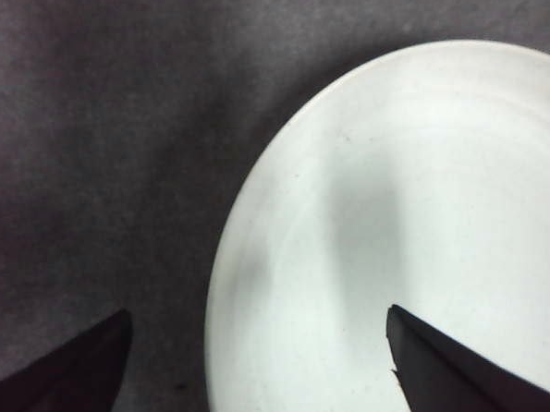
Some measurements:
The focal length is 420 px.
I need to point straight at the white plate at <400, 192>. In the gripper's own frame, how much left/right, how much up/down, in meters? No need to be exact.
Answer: The gripper should go 0.05 m to the right and 0.02 m up.
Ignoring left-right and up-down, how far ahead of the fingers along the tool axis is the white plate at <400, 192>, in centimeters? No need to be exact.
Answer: About 5 cm.
